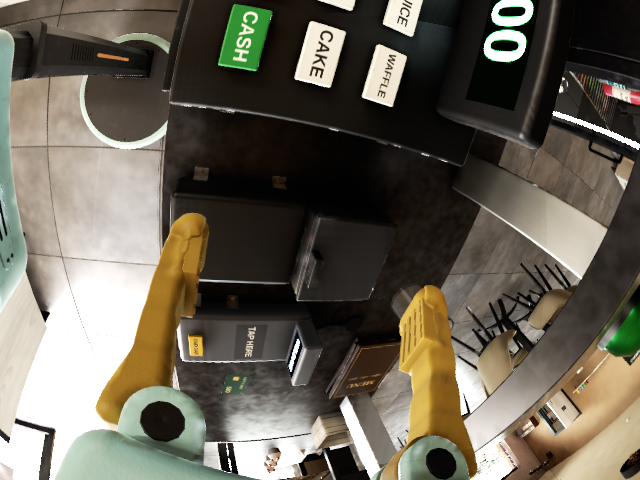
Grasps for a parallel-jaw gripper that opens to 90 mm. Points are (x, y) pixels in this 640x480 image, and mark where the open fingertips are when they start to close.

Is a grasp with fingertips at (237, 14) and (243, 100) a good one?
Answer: No

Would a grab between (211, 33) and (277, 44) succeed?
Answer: Yes

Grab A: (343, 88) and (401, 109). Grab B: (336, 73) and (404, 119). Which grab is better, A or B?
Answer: A

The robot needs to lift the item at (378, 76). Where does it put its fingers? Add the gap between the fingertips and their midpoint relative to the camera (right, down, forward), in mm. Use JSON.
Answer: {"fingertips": [[355, 65], [406, 85]], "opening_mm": 54, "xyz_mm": [55, -143, 220]}

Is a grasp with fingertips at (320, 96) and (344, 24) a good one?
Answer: Yes

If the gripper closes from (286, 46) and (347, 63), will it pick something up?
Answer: Yes

